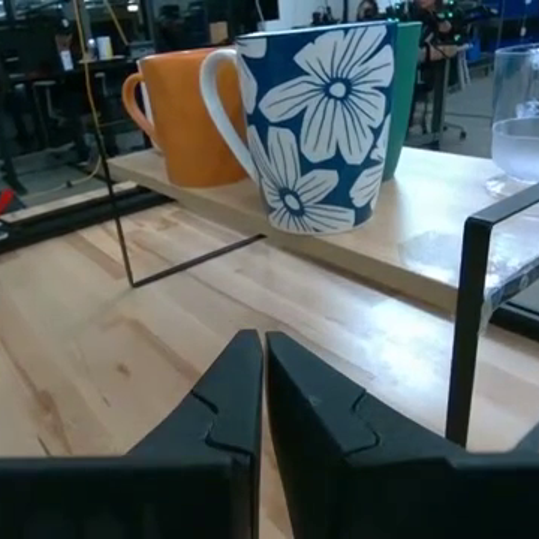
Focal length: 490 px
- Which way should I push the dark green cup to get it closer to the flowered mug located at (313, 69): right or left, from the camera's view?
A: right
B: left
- B
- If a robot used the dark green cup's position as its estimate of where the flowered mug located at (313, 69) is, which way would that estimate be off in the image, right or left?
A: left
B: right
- B
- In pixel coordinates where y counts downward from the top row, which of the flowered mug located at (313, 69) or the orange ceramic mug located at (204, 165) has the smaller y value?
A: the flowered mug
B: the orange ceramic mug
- A
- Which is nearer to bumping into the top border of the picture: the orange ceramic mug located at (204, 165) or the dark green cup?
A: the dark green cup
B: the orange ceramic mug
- A
